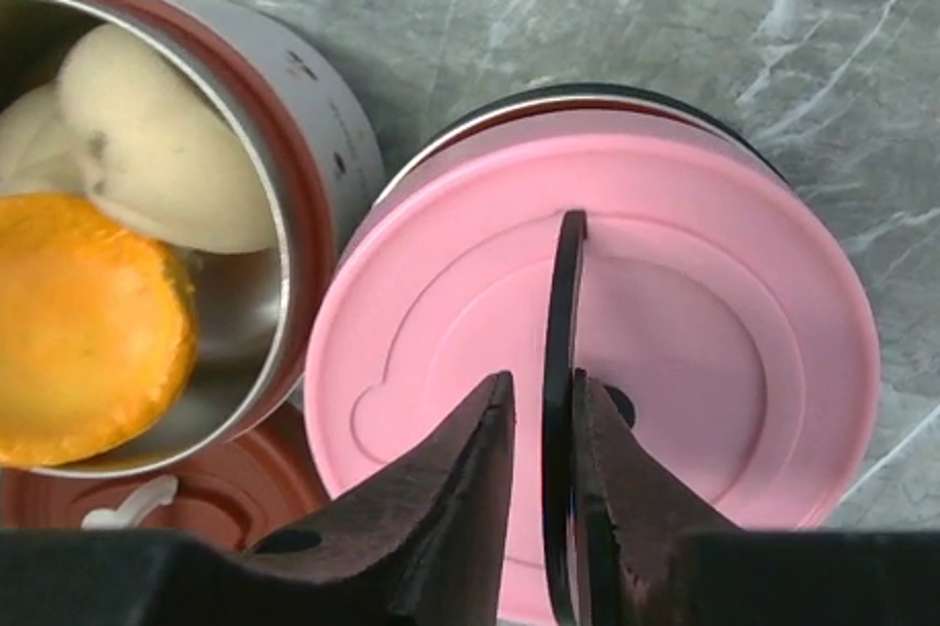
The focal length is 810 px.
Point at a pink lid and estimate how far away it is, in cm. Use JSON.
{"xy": [723, 302], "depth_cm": 16.4}
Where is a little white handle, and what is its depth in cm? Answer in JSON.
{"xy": [157, 491], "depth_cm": 25.3}
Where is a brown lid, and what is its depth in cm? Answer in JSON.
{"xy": [253, 483], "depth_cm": 26.1}
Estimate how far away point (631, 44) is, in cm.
23.2
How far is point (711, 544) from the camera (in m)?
0.034
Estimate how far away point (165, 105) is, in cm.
15.9
